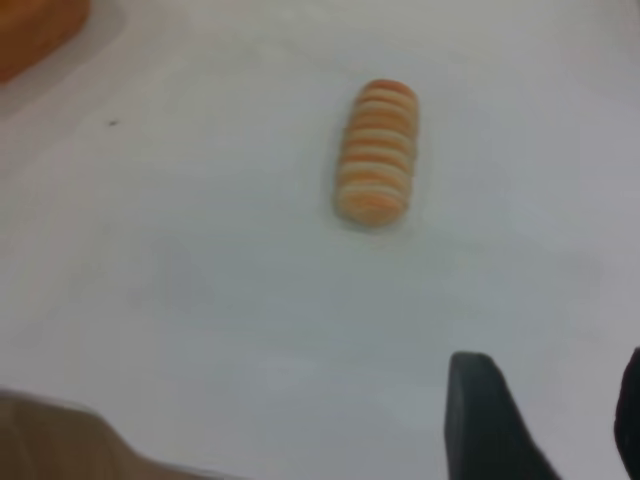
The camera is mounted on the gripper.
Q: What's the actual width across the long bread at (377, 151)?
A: 6.3 centimeters
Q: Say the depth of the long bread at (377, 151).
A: 49.0 centimeters
